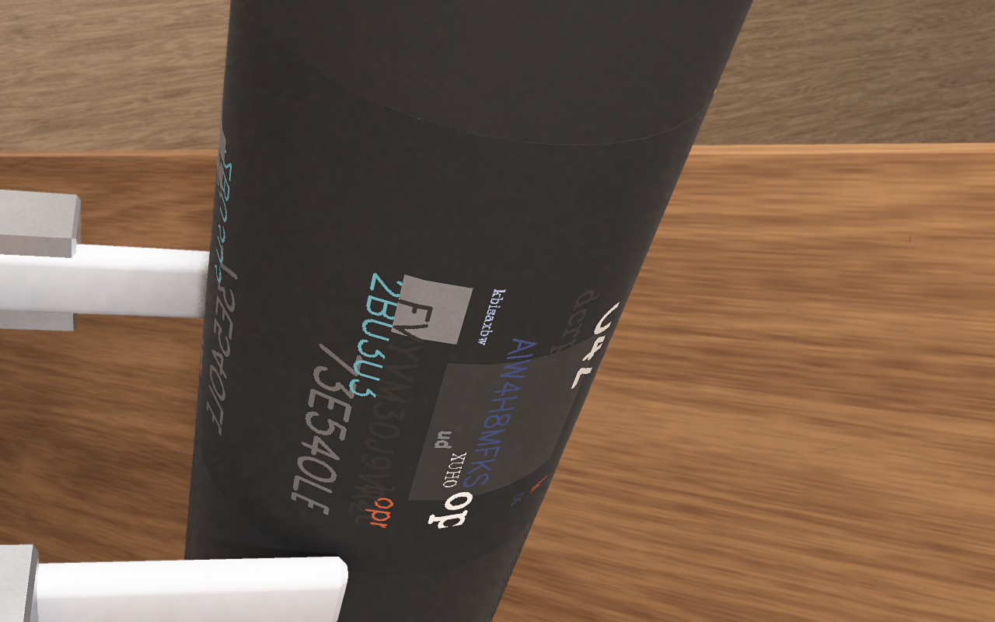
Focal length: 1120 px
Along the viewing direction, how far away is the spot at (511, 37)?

Around 0.157 m.

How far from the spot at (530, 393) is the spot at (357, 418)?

Straight line: 0.033 m.

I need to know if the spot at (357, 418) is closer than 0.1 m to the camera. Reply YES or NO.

NO.

